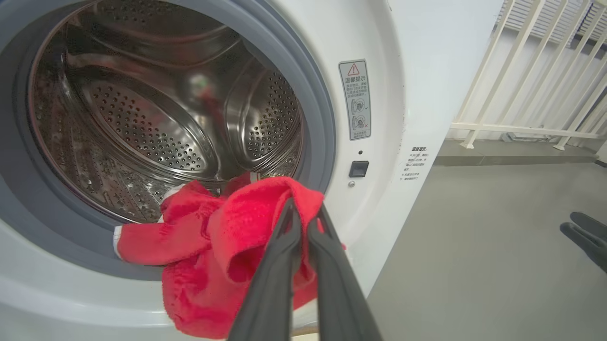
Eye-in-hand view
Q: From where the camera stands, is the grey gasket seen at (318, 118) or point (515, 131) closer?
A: The grey gasket seen at (318, 118)
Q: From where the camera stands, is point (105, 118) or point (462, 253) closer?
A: Point (105, 118)
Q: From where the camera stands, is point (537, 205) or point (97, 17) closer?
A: Point (97, 17)
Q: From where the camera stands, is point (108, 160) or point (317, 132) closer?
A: Point (317, 132)
